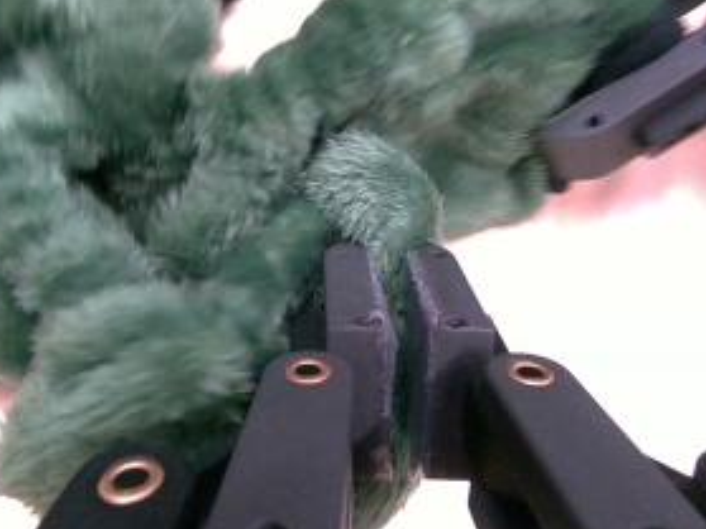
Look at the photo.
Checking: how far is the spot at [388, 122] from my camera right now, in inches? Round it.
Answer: 4 inches
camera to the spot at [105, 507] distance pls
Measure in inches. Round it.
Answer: 2 inches
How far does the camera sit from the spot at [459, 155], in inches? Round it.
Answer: 4 inches
